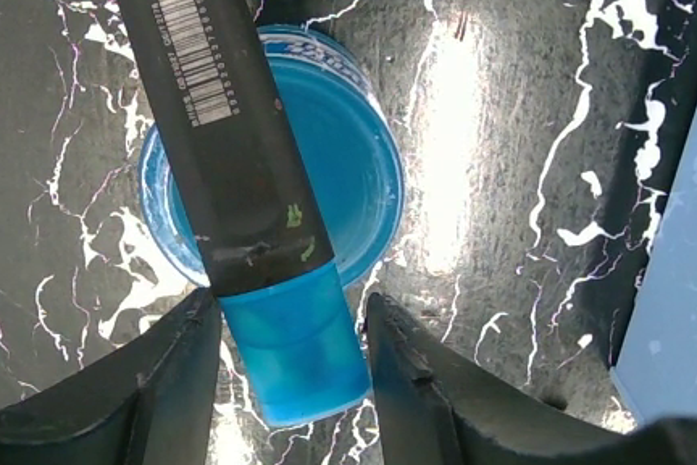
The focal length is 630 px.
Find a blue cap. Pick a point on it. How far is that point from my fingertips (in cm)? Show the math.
Where the fingertips would meet: at (296, 299), depth ≈ 14.9 cm
Blue cap: at (292, 328), depth ≈ 13.4 cm
Ahead = object depth - fingertip depth = 13.4 - 14.9 = -1.5 cm
Right of the fingertips ≈ 0.0 cm
Down from the fingertips ≈ 0.4 cm
Distance = √(ahead² + right² + down²) = √((-1.5)² + 0.0² + 0.4²) = 1.6 cm
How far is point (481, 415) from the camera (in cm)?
7.4
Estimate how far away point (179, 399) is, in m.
0.09
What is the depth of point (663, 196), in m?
0.23
